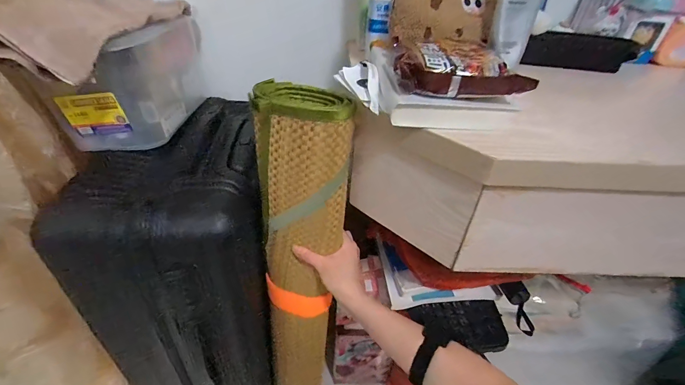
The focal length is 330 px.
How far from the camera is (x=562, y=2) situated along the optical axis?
684 millimetres

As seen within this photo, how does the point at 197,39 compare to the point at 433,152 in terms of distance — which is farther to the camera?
the point at 197,39

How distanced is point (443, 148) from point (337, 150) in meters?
0.14

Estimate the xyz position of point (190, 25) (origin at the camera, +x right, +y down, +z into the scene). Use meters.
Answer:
(-0.280, -0.306, 0.606)

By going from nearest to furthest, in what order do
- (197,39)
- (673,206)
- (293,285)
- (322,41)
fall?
(673,206) → (293,285) → (197,39) → (322,41)

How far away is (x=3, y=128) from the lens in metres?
0.41

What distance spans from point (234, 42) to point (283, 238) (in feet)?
1.65

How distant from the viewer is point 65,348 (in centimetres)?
52.7

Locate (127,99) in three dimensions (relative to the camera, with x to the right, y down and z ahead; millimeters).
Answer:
(-320, -139, 494)

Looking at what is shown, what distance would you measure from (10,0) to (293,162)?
1.472 feet

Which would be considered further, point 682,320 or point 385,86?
point 682,320

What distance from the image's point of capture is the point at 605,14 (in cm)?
58.3

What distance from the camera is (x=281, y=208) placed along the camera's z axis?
1.624ft

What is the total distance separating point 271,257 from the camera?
570 millimetres

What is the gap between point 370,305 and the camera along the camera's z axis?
0.50 metres

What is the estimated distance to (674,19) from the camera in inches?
23.72

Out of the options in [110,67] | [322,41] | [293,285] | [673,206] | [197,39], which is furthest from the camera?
[322,41]

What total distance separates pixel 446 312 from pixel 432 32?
18.14 inches

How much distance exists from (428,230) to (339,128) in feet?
0.60

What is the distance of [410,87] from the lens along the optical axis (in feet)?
1.19

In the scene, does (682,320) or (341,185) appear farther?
(682,320)

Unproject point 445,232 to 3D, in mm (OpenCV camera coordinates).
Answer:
(135, 52, 423)

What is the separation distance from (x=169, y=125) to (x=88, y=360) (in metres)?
0.42
